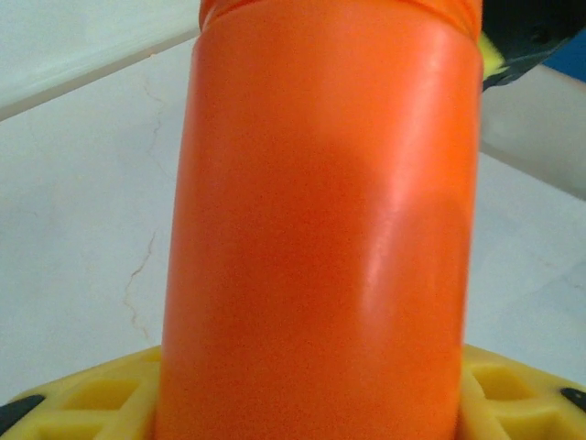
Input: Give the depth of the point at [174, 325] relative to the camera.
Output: 6.1 cm
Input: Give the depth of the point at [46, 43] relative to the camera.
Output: 38.7 cm
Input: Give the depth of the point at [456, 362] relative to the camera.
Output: 6.2 cm
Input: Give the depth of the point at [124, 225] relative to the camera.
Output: 32.1 cm
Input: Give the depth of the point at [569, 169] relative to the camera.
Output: 56.0 cm
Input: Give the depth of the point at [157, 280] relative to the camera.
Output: 29.5 cm
